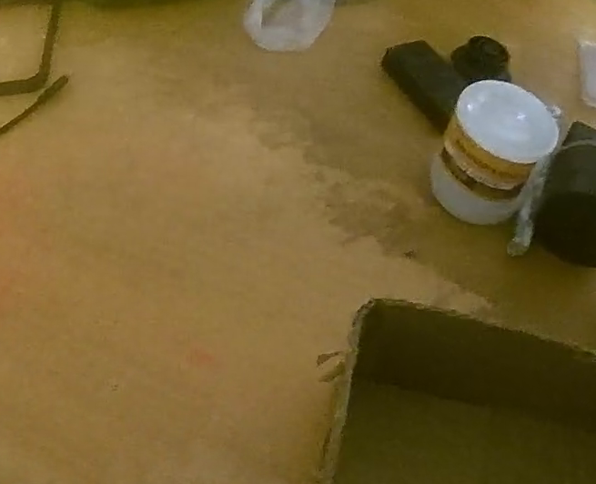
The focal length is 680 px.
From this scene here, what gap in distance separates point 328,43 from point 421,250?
162 mm

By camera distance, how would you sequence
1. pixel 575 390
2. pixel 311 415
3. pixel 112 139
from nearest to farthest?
pixel 575 390
pixel 311 415
pixel 112 139

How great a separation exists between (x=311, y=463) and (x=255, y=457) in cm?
2.4

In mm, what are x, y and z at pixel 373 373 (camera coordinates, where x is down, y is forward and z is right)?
(56, 287, 33)

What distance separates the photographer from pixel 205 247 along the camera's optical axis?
0.331 meters

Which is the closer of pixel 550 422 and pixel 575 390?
pixel 575 390

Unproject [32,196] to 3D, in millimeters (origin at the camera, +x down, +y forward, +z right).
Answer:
(-28, 338, -139)

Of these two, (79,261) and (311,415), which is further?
(79,261)

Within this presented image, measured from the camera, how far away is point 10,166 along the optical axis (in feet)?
1.139

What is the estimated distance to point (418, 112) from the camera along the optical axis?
0.401 meters

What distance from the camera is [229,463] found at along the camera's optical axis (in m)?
0.274

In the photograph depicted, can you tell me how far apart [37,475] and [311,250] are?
0.168 metres

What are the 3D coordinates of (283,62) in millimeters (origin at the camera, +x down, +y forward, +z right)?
(-112, 411, -8)

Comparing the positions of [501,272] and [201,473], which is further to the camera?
[501,272]

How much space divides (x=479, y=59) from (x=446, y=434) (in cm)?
24.1

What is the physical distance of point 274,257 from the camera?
1.091ft

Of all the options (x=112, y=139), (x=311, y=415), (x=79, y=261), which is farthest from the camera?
(x=112, y=139)

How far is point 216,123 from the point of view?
377mm

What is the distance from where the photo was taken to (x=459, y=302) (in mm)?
331

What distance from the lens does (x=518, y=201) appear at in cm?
34.5

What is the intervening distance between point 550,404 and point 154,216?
0.211m

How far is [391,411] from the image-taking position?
0.945 feet

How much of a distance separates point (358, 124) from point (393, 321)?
6.73 inches
